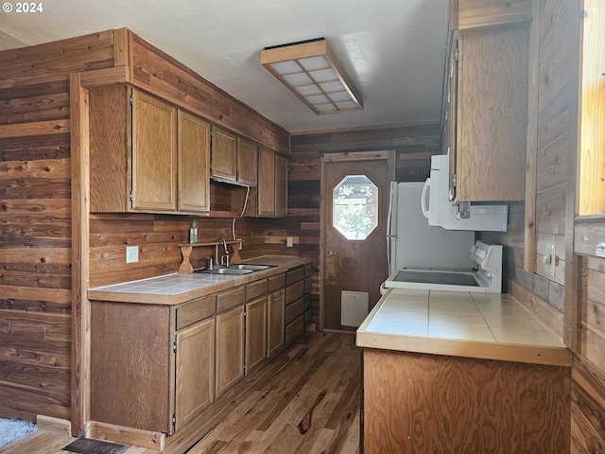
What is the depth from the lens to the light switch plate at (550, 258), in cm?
134.5
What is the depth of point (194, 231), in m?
3.244
